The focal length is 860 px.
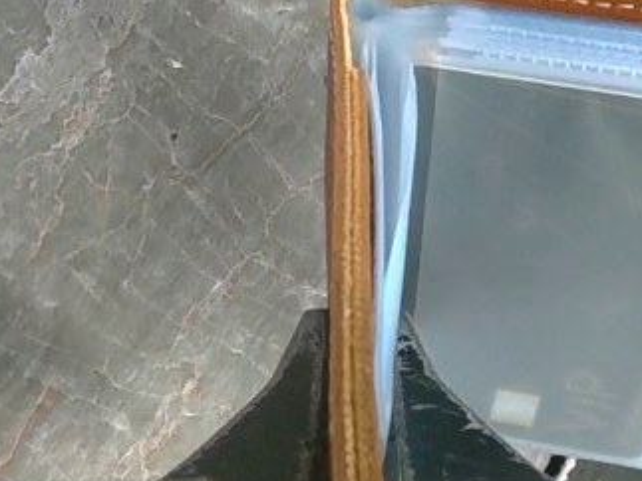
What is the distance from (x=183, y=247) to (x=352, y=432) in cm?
20.8

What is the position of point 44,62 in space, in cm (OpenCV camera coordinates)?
(-8.5, -5.5, 27.0)

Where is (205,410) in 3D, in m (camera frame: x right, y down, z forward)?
(-0.037, 0.055, 0.281)

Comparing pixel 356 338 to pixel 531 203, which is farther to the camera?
pixel 531 203

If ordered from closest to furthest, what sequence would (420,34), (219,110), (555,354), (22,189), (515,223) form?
1. (420,34)
2. (515,223)
3. (555,354)
4. (22,189)
5. (219,110)

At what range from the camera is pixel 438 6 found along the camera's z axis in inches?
4.45

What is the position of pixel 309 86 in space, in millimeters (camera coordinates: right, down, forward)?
(-4, -59, 327)

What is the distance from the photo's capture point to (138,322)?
10.77 inches

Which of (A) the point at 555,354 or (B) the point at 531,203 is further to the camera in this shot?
(A) the point at 555,354

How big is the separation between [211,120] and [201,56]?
23 millimetres

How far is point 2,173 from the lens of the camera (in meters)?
0.26

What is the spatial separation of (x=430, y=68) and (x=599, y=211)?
3.7 cm

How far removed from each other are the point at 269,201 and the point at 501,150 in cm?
19.1

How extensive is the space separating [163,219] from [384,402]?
0.20 meters

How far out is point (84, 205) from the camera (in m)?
0.27

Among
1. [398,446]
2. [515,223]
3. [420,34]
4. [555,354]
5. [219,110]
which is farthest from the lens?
[219,110]

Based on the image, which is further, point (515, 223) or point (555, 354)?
point (555, 354)

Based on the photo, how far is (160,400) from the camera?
0.897 feet

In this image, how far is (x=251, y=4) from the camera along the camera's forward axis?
318 mm

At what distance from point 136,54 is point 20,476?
13.6cm

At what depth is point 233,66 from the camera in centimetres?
30.9

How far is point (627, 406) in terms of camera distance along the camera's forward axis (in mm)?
166

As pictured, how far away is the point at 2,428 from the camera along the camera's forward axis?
246 mm
